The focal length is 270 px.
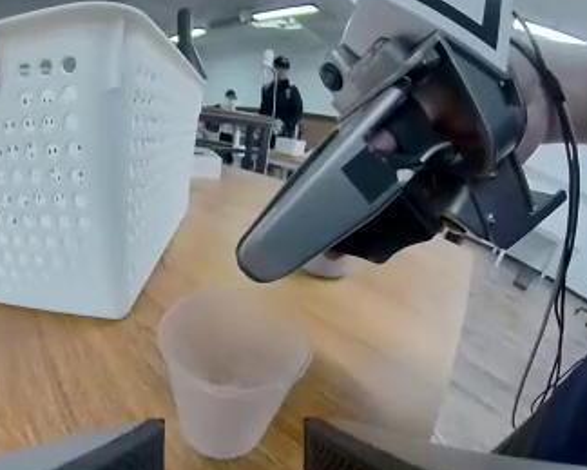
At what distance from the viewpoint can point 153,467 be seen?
0.193 feet

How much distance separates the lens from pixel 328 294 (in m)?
0.305

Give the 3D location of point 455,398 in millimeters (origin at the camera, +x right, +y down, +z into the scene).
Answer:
(882, 792, 1208)

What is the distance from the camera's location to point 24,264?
0.142 m

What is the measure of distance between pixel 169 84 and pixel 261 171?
1772 millimetres

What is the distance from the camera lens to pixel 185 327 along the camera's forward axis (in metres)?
0.121

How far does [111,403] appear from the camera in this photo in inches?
4.59

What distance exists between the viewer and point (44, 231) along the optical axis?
13.9 cm

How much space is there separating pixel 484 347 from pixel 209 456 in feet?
7.378

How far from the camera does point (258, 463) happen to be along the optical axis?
114mm

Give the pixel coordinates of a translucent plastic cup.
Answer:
[230,371]

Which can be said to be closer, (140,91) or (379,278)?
(140,91)

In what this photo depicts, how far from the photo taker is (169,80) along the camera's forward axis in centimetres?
22.2

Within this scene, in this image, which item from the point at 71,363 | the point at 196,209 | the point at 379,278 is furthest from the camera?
the point at 196,209

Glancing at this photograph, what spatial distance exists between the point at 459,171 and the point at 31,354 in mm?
281

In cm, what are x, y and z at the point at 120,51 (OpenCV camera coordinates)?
(-8.8, -10.7, 12.3)

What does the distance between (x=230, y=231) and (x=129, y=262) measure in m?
0.225

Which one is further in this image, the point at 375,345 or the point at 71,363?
the point at 375,345
